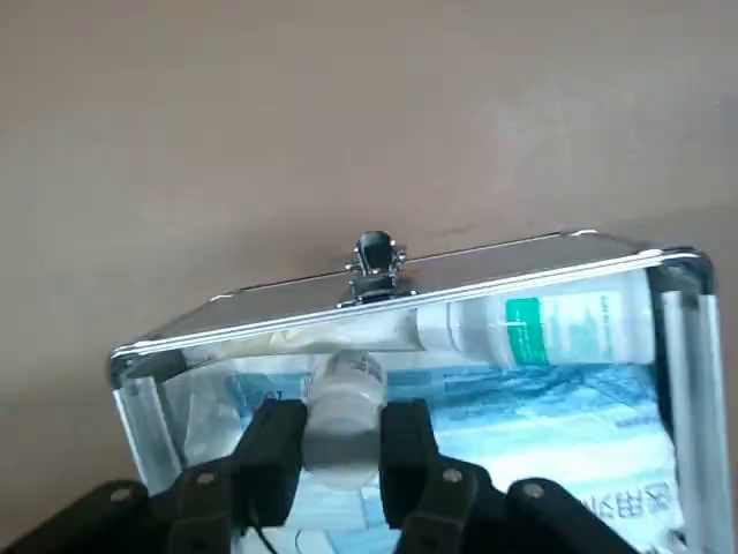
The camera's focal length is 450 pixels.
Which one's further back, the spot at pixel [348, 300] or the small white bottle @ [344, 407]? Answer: the spot at pixel [348, 300]
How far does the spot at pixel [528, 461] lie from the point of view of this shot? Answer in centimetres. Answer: approx. 19.5 centimetres
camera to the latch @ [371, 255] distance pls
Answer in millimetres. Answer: approx. 191 millimetres
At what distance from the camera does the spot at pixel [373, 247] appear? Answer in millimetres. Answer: approx. 190 millimetres
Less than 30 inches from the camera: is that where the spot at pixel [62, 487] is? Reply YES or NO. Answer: YES
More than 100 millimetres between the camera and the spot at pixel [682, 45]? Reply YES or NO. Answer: YES
